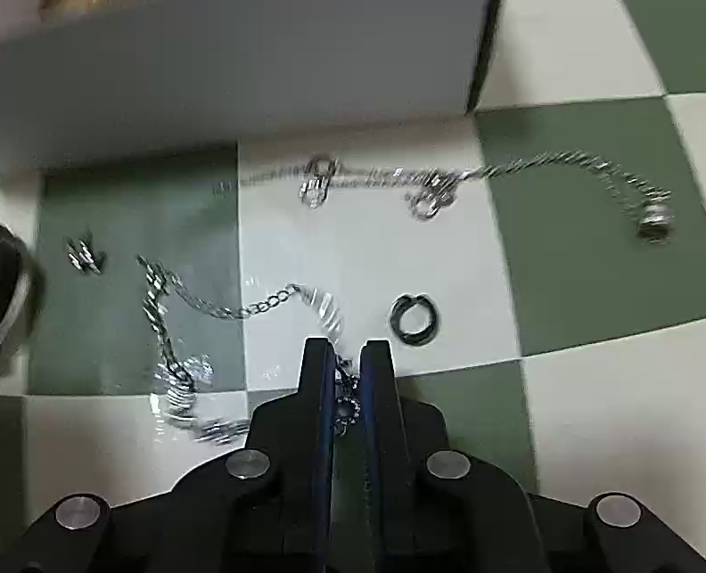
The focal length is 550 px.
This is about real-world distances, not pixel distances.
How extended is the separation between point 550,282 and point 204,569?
0.124m

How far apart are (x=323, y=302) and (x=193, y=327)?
38 millimetres

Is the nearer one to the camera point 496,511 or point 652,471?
point 496,511

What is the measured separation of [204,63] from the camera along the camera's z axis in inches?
5.14

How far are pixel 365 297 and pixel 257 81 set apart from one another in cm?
6.7

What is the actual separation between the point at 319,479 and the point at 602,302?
106 millimetres

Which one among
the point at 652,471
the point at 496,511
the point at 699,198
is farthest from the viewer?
the point at 699,198

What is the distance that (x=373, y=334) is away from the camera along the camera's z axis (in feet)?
0.498

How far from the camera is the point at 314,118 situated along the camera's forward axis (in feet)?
0.529

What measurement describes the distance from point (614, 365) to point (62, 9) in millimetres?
253

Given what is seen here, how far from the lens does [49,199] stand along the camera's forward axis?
170 mm

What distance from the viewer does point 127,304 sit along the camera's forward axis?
0.158 meters

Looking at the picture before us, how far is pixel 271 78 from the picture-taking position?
0.461 ft

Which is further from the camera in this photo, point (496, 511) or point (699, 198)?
point (699, 198)

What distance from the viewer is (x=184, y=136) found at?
0.163 meters

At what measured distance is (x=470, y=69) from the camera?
0.145 metres

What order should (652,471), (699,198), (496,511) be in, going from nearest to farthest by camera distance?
(496,511)
(652,471)
(699,198)

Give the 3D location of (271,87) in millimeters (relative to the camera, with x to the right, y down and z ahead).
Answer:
(-23, -55, 144)

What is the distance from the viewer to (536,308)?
15.1cm

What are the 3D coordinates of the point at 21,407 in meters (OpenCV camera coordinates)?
(-0.105, 0.042, 0.151)

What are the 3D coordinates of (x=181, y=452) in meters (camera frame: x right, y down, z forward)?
(-0.048, 0.048, 0.146)

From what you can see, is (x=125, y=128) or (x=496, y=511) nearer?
(x=496, y=511)

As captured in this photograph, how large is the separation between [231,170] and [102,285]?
0.182 ft
